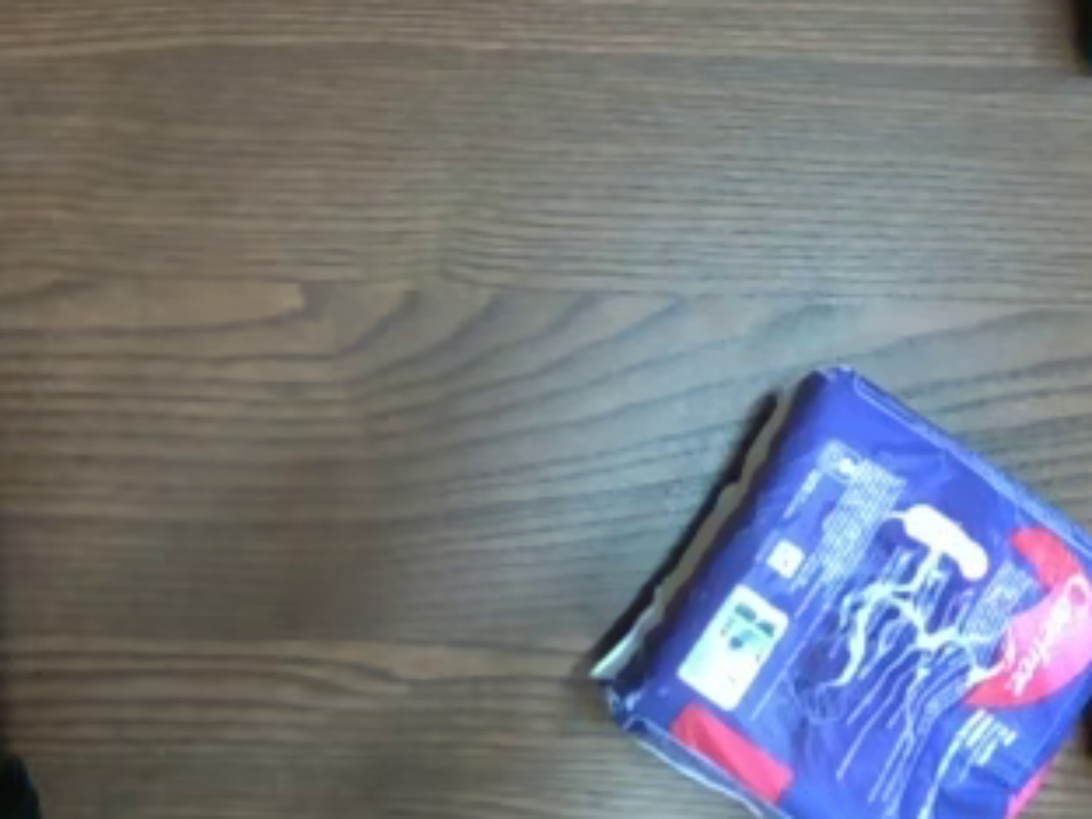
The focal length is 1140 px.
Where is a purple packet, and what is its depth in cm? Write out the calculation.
Pixel: (859, 666)
Endpoints: (760, 814), (995, 470)
Size in the image = √((995 − 760)² + (814 − 470)²) = 417 px
Physical size ≈ 12.6 cm
Distance = focal length × physical size ÷ size in the image = 1140 × 12.6 ÷ 417 = 34.4 cm
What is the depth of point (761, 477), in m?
0.359
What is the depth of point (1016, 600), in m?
0.341
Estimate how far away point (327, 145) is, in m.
0.407
